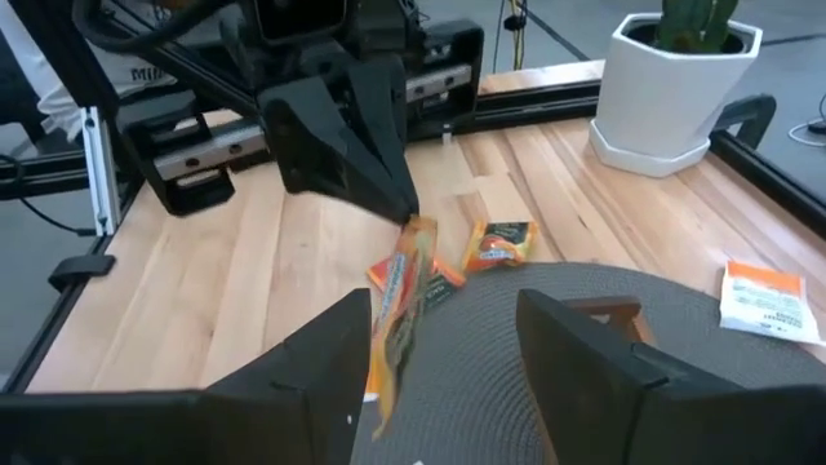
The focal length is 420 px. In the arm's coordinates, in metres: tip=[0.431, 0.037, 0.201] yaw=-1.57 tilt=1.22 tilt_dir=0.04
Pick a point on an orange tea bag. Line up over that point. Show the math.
Orange tea bag: at (500, 244)
Where the gripper would land: below the image
Gap right in the image: about 0.057 m
Gap up in the image: about 0.227 m
Image right, in the arm's axes = (cos(yaw), sin(yaw)) = (cos(-1.57), sin(-1.57)) = (0.001, -1.000)
Image up, in the arm's axes = (-sin(yaw), cos(yaw)) = (1.000, 0.001)
Move = gap right * image right + gap up * image up = 0.057 * (0.001, -1.000) + 0.227 * (1.000, 0.001) = (0.227, -0.057) m
Target = tip + move = (0.431, 0.037) + (0.227, -0.057) = (0.658, -0.020) m
Distance to move = sqrt(0.227^2 + (-0.057)^2) = 0.234 m
Lined up to begin with (within 0.02 m)? 0.234 >= 0.02, so no
